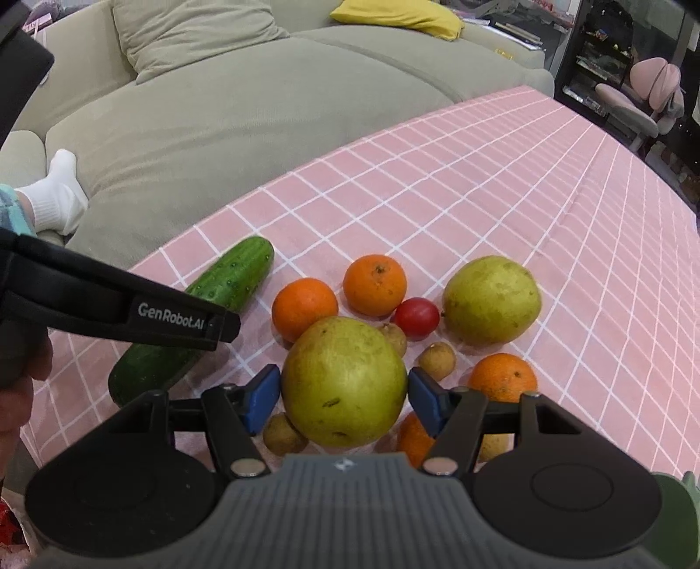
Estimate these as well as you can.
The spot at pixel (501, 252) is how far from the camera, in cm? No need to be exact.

28

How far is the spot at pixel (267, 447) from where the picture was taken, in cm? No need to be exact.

17

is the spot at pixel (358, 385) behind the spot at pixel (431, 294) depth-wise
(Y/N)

N

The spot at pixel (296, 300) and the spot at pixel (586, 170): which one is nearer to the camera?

spot at pixel (296, 300)

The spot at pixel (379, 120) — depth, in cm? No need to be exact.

45

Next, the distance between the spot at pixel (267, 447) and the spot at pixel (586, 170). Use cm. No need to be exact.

60

